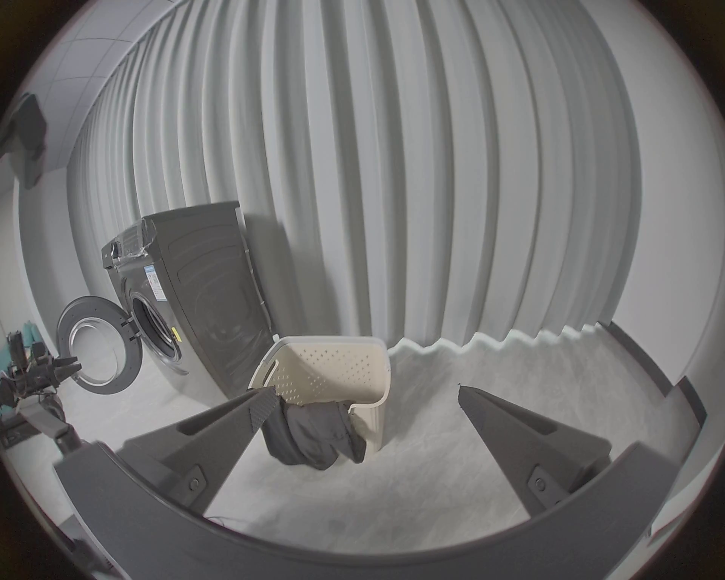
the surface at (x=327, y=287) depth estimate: 39.8 inches
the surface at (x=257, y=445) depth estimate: 22.9 inches
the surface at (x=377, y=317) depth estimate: 39.5 inches
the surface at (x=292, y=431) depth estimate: 16.7 inches
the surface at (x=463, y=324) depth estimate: 36.5 inches
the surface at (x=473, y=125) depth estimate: 22.1 inches
